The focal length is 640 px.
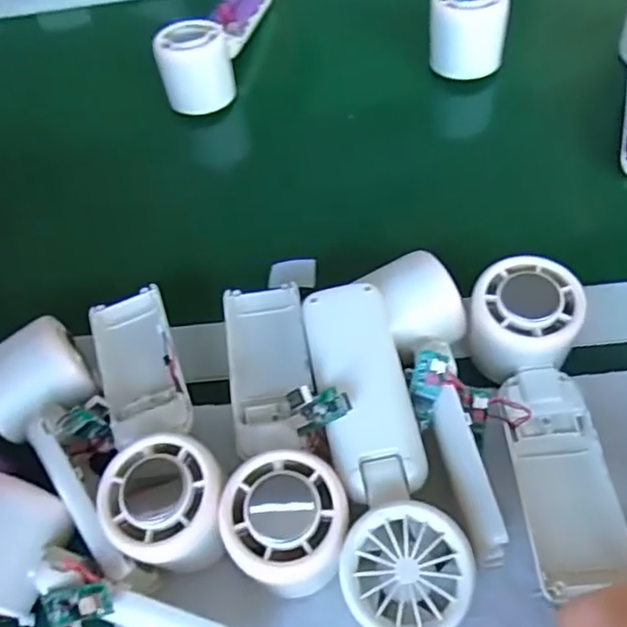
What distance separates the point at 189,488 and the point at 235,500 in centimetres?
2.2

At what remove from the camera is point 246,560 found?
0.272 meters

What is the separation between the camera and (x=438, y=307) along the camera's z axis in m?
0.346

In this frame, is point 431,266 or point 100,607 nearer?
point 100,607

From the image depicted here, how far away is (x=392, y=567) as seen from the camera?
26.5cm

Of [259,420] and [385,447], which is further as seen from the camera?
[259,420]

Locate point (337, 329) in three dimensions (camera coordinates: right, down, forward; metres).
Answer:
(0.012, 0.008, 0.315)

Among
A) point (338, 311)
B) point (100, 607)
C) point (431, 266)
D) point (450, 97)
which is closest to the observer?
point (100, 607)

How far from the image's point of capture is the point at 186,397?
1.117ft

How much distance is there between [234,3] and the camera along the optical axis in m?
0.560

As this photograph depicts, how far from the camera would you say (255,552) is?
0.273 metres

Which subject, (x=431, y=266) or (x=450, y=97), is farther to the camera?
(x=450, y=97)

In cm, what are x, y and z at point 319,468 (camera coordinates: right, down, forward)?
(0.3, 7.0, 29.1)

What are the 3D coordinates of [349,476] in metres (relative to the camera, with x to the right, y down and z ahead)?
(0.016, 0.074, 0.293)

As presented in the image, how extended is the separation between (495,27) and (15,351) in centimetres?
41.0

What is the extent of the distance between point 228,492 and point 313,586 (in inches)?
2.41

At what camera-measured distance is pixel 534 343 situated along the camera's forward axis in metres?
0.328

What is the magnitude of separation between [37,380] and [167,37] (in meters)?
0.290

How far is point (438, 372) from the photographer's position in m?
0.311

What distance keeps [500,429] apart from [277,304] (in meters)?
0.141

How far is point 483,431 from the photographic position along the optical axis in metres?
0.327

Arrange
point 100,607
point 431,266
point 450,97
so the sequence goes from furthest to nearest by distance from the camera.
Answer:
point 450,97 > point 431,266 > point 100,607

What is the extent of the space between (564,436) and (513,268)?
0.090 meters
